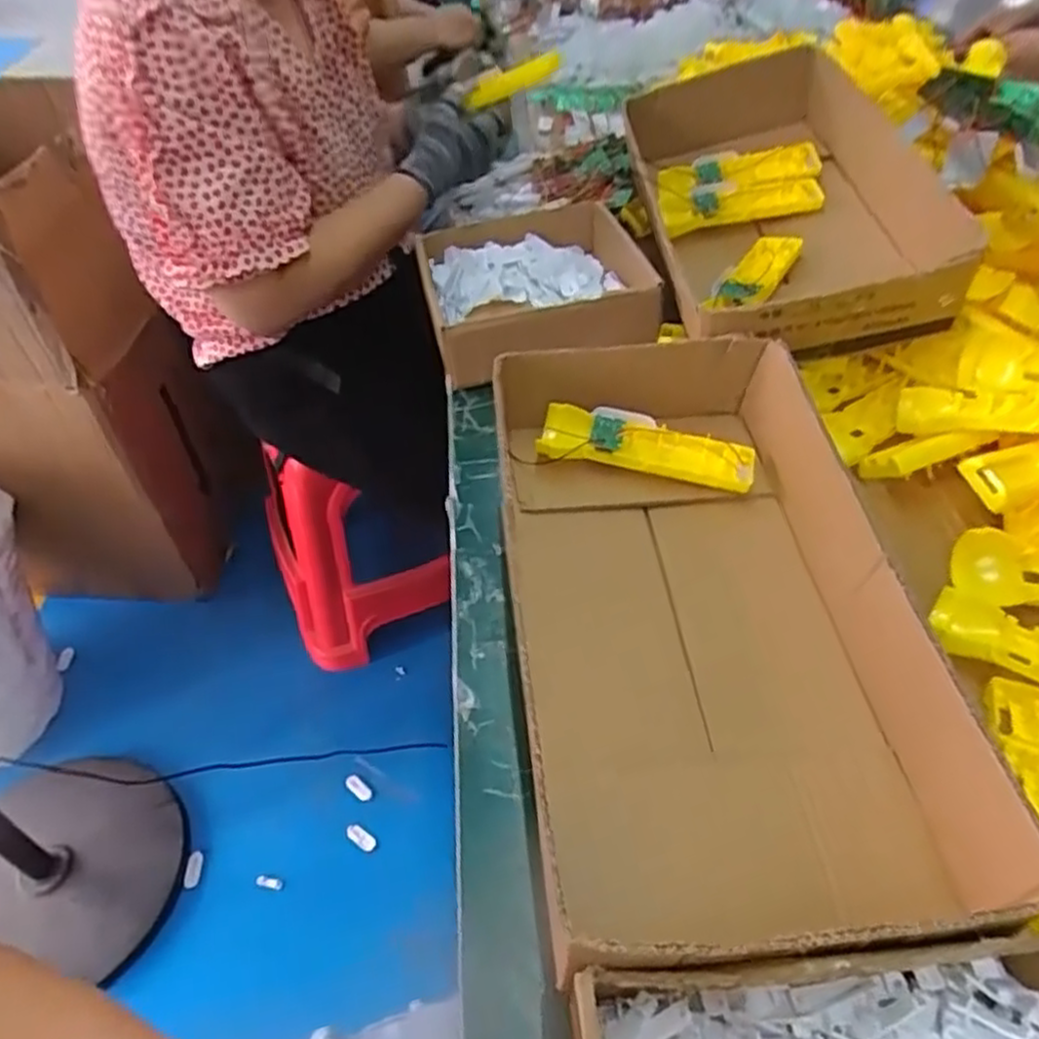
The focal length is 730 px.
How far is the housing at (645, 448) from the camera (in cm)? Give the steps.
Opposite edges: (542, 429), (755, 467)
Real size ≈ 17.0 cm
Apparent size = √((755 − 542)² + (467 − 429)²) = 216 px
Depth = focal length × real size ÷ apparent size = 730 × 17.0 ÷ 216 = 57.5 cm
